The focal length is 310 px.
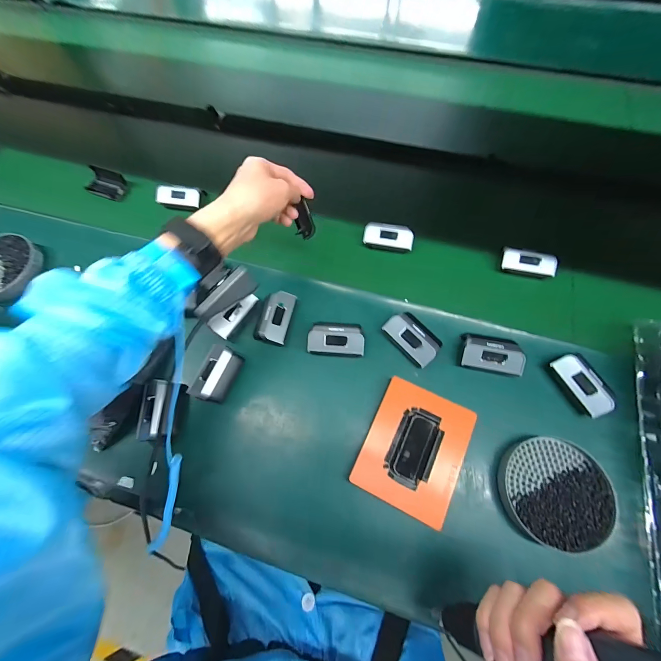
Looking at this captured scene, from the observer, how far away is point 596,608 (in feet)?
0.642

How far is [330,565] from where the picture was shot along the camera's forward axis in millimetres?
334

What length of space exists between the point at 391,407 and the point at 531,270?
0.990ft

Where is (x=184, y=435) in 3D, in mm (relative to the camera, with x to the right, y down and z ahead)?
(-187, 135, 393)

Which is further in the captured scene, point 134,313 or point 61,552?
point 134,313

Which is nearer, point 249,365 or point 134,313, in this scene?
point 134,313

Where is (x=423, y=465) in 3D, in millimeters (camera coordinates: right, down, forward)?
(110, 159, 360)

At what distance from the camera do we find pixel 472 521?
1.136ft

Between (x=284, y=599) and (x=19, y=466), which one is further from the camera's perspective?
(x=284, y=599)

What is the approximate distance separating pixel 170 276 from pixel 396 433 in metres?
0.297

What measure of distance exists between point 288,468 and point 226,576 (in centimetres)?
23.5

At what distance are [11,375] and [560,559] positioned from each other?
51.0 centimetres

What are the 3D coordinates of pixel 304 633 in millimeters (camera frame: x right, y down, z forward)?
(-34, 392, 396)

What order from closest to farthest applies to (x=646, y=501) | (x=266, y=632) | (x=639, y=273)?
(x=646, y=501) → (x=266, y=632) → (x=639, y=273)

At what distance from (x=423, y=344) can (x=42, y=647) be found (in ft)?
1.303

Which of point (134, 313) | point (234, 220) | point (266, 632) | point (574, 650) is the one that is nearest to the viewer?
point (574, 650)

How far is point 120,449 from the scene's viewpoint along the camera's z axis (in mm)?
398

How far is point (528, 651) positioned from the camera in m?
0.199

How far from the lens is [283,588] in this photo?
0.437 meters

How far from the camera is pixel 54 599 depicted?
0.580 ft

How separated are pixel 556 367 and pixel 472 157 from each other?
17.42 inches

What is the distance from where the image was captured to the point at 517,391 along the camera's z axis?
40.7cm

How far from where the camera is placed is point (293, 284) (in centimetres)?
47.5
